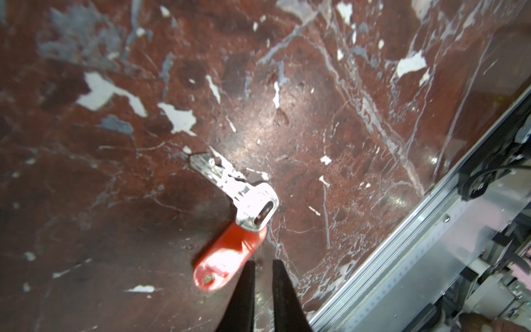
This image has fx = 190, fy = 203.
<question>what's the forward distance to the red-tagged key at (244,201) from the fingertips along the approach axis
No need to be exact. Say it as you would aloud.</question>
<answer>Eighteen millimetres</answer>
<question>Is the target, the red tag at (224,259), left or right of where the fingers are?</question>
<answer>Left</answer>
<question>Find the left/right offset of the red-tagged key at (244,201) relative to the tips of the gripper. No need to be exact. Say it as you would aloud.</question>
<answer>Ten millimetres to the left</answer>
